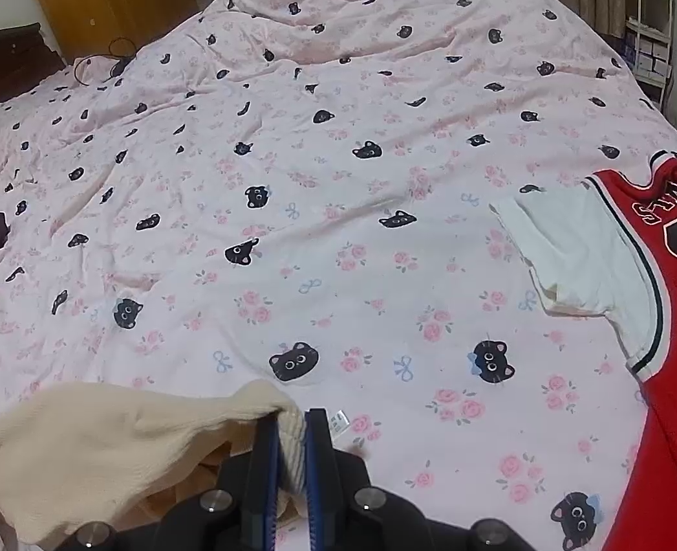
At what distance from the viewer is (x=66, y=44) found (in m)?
1.365

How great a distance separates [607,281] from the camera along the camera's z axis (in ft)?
0.873

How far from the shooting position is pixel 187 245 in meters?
0.378

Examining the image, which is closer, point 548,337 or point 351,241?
point 548,337

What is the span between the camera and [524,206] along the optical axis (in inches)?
13.28

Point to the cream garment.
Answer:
(87, 466)

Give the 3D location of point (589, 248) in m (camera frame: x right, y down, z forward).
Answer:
(0.217, -0.029, 0.293)

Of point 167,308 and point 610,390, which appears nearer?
point 610,390

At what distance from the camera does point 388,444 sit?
0.216m

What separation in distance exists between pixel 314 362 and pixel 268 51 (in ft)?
2.464

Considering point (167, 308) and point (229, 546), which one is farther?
point (167, 308)

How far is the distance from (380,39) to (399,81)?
0.175 metres

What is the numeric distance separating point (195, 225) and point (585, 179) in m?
0.418

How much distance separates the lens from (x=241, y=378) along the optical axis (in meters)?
0.262

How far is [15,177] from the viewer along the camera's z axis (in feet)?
2.383

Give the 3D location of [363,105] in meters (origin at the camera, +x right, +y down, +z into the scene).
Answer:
(0.040, -0.244, 0.534)

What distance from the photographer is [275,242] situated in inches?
13.64

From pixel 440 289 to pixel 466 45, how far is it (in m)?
0.557
